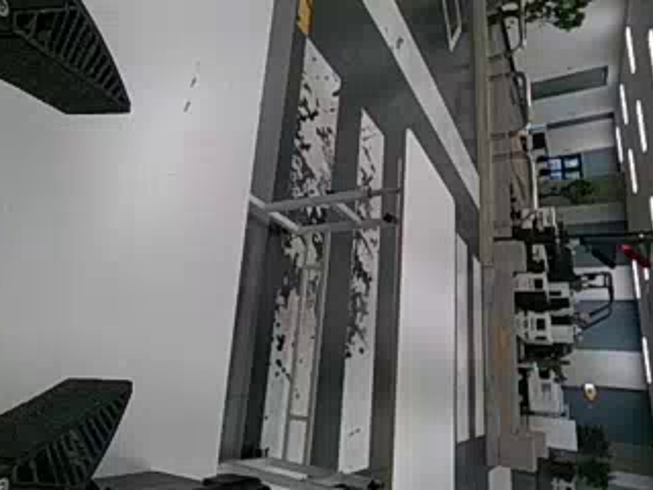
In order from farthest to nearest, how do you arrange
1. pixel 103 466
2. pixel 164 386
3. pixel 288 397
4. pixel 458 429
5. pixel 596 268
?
pixel 596 268
pixel 458 429
pixel 288 397
pixel 164 386
pixel 103 466

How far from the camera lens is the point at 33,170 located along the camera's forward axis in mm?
376

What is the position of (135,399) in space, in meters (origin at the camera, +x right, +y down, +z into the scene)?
(-0.199, 0.161, 0.448)

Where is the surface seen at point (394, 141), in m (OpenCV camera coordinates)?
(0.528, -0.807, 3.506)

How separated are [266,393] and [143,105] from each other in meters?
1.563

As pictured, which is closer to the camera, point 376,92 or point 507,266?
point 376,92

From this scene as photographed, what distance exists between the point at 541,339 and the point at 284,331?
7.582m

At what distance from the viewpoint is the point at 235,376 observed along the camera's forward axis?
1.691 metres

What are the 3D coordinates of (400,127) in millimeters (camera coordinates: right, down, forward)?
(602, -960, 3665)

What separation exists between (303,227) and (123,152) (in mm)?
1530

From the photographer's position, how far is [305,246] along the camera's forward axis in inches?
87.03

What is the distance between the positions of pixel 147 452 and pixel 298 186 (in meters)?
1.812

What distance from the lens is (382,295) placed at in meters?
3.076

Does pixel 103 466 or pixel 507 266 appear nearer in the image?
pixel 103 466

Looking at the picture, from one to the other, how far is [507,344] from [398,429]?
19.228 feet

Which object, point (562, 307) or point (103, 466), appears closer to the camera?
point (103, 466)

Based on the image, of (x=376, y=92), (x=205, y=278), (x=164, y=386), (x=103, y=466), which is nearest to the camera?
(x=103, y=466)

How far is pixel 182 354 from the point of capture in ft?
1.676

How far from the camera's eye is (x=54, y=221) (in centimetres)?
38.8

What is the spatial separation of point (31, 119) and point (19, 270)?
136 millimetres

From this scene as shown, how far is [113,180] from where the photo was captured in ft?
1.465

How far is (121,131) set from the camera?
1.508 feet

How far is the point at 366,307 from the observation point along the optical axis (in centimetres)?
281.7
